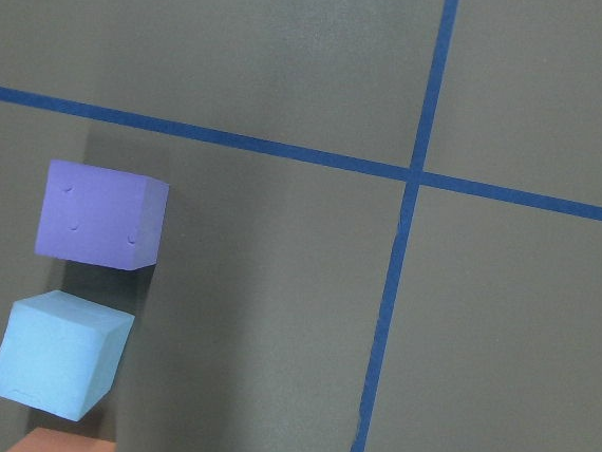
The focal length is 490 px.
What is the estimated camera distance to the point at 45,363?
0.972 ft

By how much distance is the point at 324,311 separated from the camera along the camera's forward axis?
365mm

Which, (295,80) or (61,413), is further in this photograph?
(295,80)

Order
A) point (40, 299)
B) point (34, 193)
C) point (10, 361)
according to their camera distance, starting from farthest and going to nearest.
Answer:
1. point (34, 193)
2. point (40, 299)
3. point (10, 361)

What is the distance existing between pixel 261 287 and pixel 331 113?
5.51 inches

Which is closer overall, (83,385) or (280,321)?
(83,385)

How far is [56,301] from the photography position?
0.329 meters

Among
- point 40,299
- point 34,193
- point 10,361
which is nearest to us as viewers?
point 10,361

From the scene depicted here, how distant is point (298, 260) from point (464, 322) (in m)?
0.134

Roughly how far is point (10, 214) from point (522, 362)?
15.73 inches

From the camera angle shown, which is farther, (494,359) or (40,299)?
(494,359)

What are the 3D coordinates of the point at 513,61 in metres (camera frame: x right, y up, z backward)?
(0.159, 0.123, -0.369)

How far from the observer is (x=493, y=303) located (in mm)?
370

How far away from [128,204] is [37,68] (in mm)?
147

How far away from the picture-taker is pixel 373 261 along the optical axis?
366mm

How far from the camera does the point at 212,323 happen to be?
0.362 m

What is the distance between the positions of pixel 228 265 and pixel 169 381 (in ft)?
0.321

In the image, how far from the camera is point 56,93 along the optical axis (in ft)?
1.169

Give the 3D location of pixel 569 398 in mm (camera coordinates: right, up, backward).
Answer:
(204, -131, -373)

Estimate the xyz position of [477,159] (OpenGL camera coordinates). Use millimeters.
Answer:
(132, 49, -369)

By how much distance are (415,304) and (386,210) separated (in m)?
0.074

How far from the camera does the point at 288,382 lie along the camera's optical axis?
365mm

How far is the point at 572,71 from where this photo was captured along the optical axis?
1.218 ft
